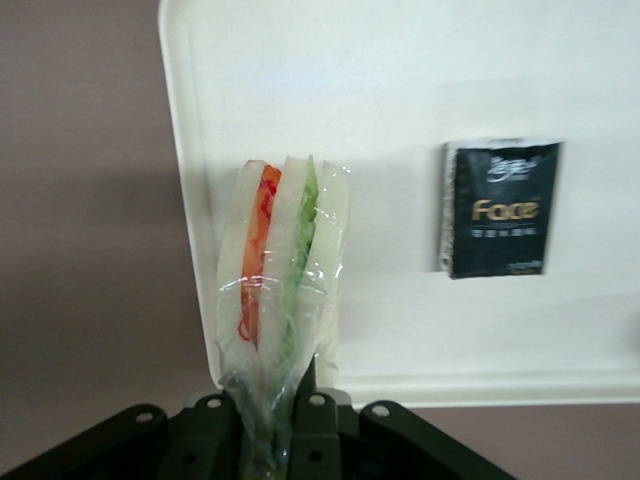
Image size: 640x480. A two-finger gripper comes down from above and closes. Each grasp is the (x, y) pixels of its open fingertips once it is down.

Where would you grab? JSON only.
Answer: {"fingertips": [[414, 205], [560, 213]]}

